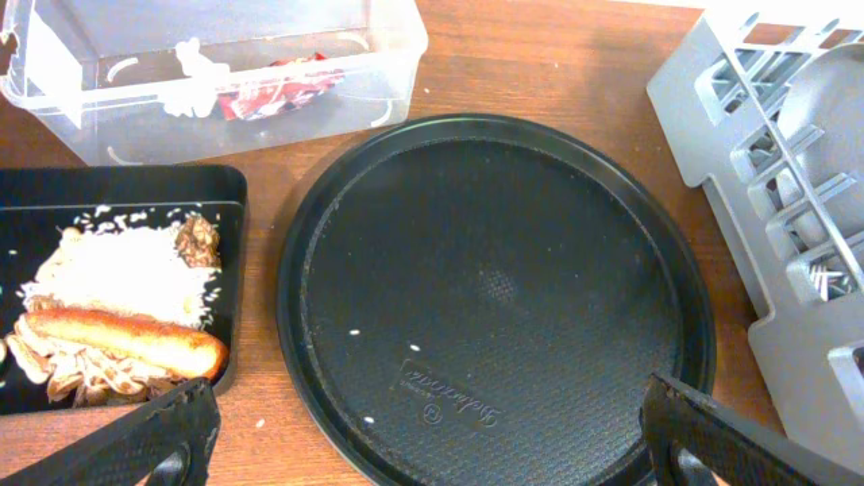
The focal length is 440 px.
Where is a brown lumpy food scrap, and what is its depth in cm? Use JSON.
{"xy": [196, 242], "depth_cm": 35.7}
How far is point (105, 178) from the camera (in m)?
0.350
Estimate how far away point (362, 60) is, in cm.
35.3
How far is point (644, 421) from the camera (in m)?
0.096
